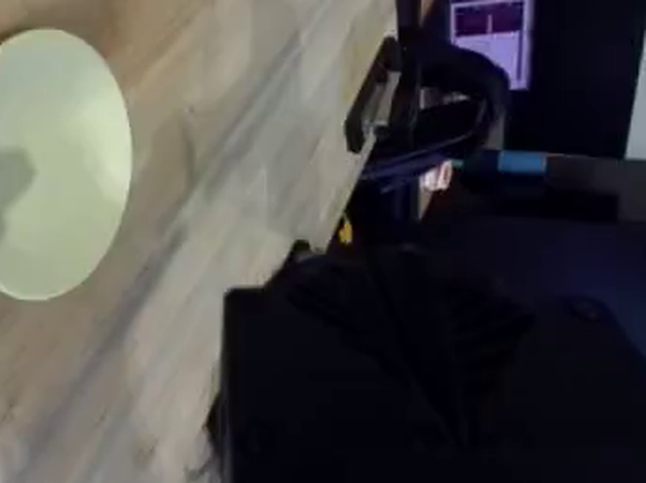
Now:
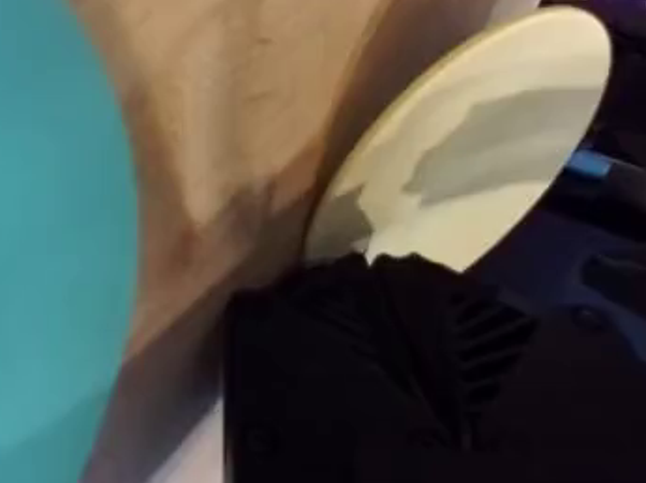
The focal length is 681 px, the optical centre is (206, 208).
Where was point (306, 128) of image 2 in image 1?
out of view
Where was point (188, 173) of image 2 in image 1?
out of view
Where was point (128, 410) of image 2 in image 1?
out of view
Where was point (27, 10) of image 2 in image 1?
out of view
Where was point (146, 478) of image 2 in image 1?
out of view
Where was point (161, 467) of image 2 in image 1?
out of view
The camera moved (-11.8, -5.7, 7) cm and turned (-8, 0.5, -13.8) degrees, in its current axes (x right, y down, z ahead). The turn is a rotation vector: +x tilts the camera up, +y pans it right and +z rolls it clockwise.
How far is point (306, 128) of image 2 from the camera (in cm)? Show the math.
Same point in image 1: out of view, so can't triangulate
Estimated depth ≈ 15.6 cm
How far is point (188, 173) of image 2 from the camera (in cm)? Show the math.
Same point in image 1: out of view, so can't triangulate
Estimated depth ≈ 11.3 cm
